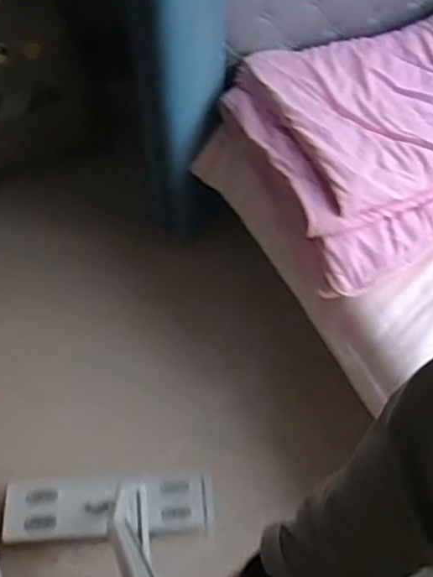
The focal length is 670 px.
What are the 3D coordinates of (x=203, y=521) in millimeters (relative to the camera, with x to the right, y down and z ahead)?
(-26, 474, 1362)

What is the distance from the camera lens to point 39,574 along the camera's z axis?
1.338 meters

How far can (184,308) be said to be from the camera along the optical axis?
70.77 inches

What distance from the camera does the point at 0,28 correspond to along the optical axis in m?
1.550

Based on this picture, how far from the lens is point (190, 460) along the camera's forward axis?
151.7cm

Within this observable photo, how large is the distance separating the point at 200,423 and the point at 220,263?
16.71 inches

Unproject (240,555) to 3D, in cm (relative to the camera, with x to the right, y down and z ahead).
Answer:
(4.9, 53.5, 133.2)

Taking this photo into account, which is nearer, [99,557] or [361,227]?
[361,227]

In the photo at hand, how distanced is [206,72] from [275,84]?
0.155 m

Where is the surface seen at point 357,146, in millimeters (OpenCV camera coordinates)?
(272, -274, 1279)

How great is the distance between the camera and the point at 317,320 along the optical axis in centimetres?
131.6

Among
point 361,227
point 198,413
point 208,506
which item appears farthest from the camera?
point 198,413

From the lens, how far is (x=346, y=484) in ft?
1.566

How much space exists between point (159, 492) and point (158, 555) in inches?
4.75

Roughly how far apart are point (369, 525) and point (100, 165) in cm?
153.5

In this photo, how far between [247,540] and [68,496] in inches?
14.68

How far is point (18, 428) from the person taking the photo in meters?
1.543

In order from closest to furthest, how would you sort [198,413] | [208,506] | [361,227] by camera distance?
1. [361,227]
2. [208,506]
3. [198,413]

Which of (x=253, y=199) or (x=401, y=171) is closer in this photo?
(x=401, y=171)

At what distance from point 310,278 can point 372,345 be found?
0.174m

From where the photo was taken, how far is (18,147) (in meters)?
1.732

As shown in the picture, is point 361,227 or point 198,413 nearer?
point 361,227

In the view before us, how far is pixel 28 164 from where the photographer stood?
176.9cm
